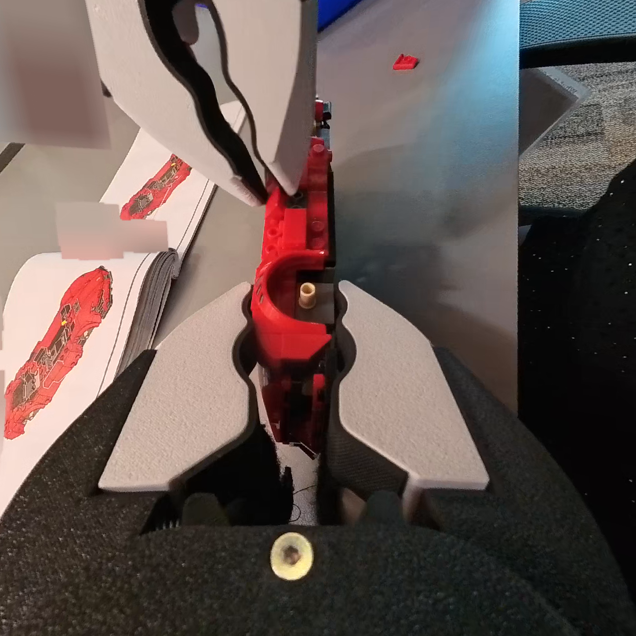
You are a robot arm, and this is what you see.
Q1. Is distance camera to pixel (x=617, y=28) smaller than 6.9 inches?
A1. no

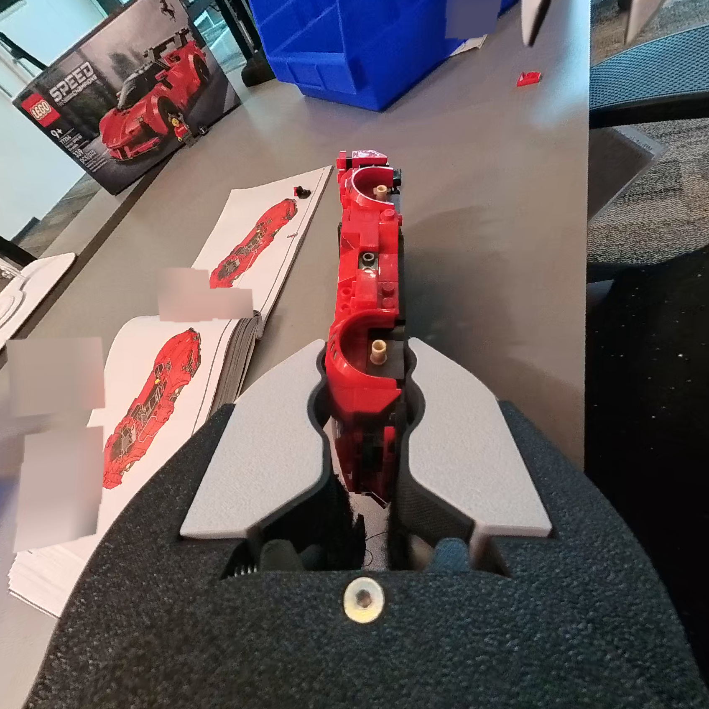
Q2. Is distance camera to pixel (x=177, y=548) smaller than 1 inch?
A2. no

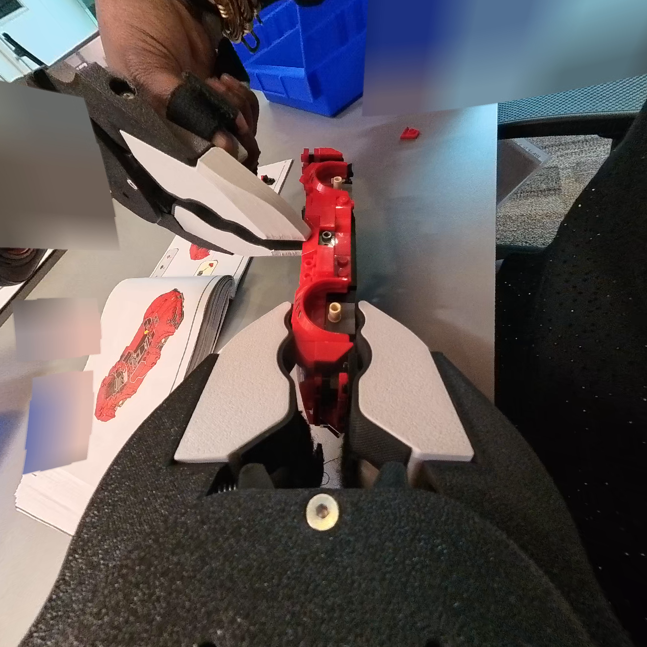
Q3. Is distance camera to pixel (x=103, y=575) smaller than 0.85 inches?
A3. no

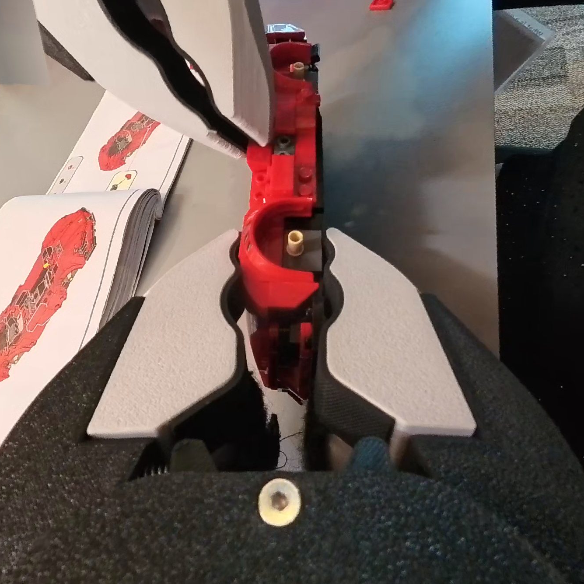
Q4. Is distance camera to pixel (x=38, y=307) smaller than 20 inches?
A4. yes

